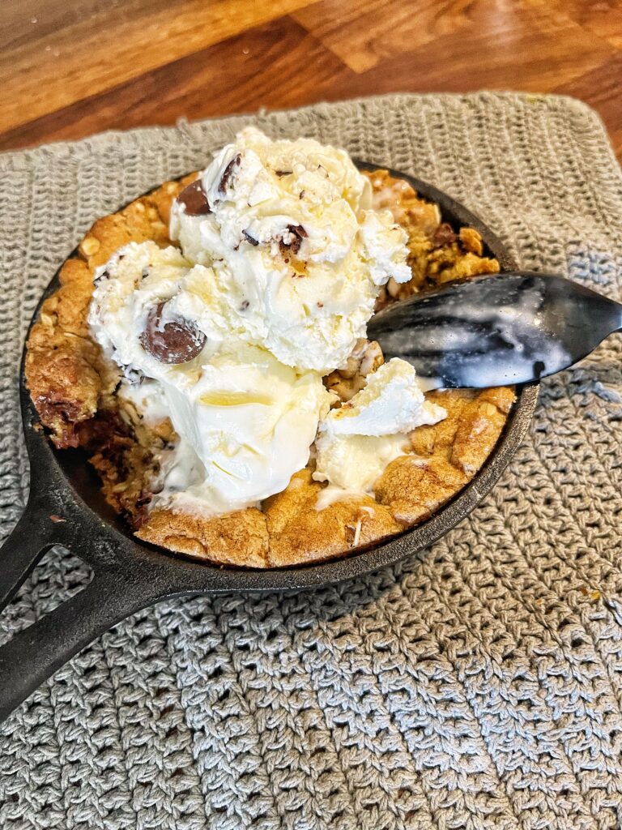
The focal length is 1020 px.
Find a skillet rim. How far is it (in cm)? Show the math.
Location: (294, 575)
Edge pixels: (78, 549), (534, 395)
Apparent size = √((534 − 78)² + (549 − 395)²) = 481 px
Actual size ≈ 14.2 cm
Distance from the camera = focal length × actual size ÷ apparent size = 1020 × 14.2 ÷ 481 = 30.1 cm
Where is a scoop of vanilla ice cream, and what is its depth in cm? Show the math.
Location: (206, 389)
Edge pixels: (116, 254), (278, 489)
Apparent size = √((278 − 116)² + (489 − 254)²) = 285 px
Actual size ≈ 8.8 cm
Distance from the camera = focal length × actual size ÷ apparent size = 1020 × 8.8 ÷ 285 = 31.5 cm
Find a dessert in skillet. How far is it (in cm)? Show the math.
Location: (259, 360)
Edge pixels: (46, 301), (501, 426)
Apparent size = √((501 − 46)² + (426 − 301)²) = 472 px
Actual size ≈ 14.6 cm
Distance from the camera = focal length × actual size ÷ apparent size = 1020 × 14.6 ÷ 472 = 31.6 cm
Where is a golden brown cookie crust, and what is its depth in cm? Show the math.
Location: (291, 510)
Edge pixels: (29, 383), (500, 434)
Apparent size = √((500 − 29)² + (434 − 383)²) = 474 px
Actual size ≈ 15.1 cm
Distance from the camera = focal length × actual size ÷ apparent size = 1020 × 15.1 ÷ 474 = 32.5 cm
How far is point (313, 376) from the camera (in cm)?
32.0
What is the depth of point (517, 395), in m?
0.323
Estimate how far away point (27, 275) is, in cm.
41.2
